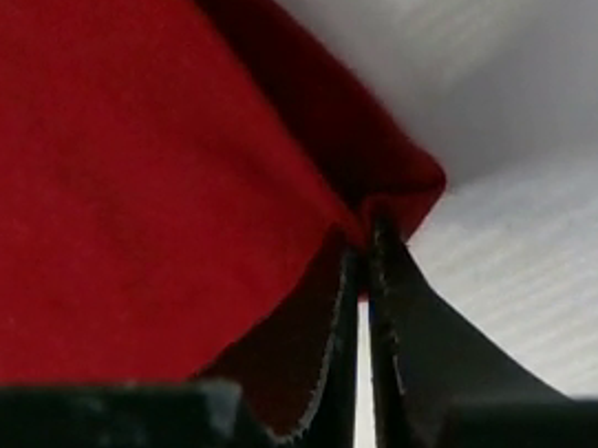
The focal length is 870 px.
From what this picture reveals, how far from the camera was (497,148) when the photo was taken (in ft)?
0.452

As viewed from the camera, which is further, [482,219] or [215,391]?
[482,219]

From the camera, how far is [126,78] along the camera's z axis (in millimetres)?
144

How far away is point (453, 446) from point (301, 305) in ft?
0.236

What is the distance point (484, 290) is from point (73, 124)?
80mm

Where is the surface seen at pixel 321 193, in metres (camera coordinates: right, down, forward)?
(0.004, -0.005, 0.145)

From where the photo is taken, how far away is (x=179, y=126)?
0.148 m

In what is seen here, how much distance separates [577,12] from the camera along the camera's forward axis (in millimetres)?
117

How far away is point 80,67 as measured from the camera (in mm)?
146

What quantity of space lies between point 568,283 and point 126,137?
0.082 m

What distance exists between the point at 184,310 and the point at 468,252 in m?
0.060

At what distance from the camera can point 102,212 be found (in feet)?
0.551

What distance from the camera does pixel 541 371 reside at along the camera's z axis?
6.76 inches

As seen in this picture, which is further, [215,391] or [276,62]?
[276,62]

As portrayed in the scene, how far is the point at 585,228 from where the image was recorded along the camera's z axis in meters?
0.144

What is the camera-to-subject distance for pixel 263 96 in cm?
13.8

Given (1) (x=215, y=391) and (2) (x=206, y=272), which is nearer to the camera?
(1) (x=215, y=391)

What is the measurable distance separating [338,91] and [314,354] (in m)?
0.055

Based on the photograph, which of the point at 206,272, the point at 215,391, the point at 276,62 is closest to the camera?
the point at 215,391

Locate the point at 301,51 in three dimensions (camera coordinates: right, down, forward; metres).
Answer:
(0.000, -0.027, 0.133)

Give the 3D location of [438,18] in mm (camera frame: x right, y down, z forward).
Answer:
(21, -30, 125)

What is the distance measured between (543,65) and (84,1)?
0.072 meters

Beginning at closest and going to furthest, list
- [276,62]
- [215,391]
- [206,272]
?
[215,391]
[276,62]
[206,272]
